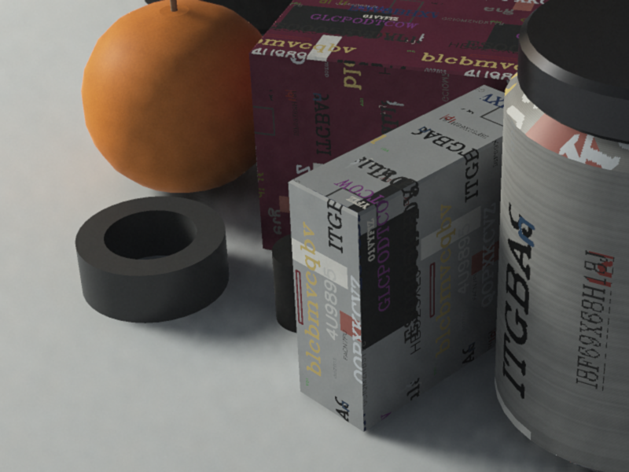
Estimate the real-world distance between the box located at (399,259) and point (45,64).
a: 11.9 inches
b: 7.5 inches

a

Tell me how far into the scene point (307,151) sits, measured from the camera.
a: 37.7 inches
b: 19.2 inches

b

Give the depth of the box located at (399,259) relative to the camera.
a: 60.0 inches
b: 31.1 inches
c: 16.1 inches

c

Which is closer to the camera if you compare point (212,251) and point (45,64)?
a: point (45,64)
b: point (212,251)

b

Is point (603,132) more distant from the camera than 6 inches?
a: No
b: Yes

b

